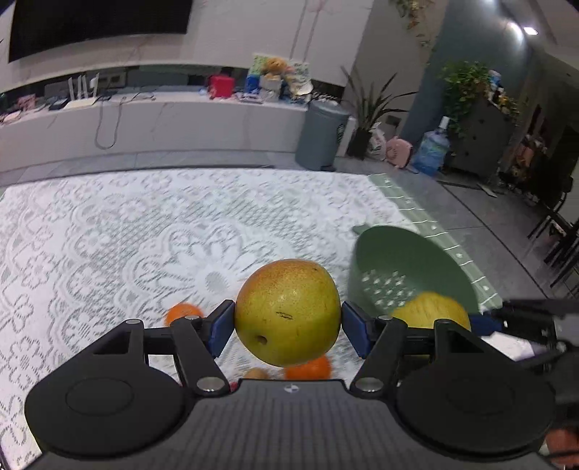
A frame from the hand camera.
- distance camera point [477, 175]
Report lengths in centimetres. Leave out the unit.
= 273.8
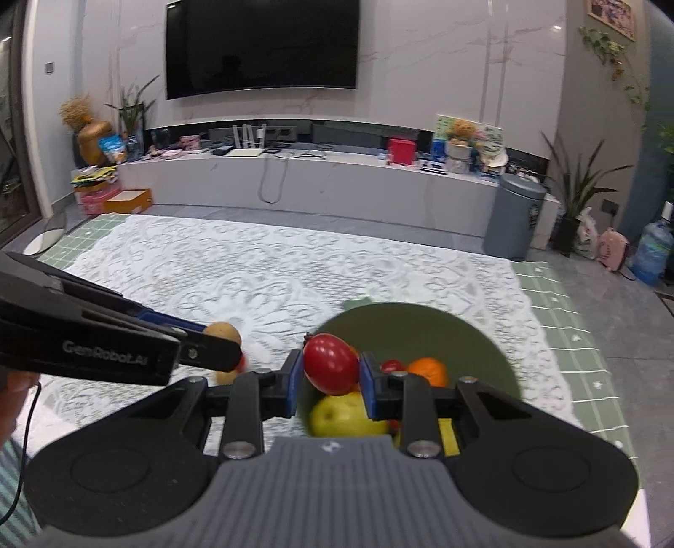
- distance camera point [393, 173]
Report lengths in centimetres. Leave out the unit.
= 151.1
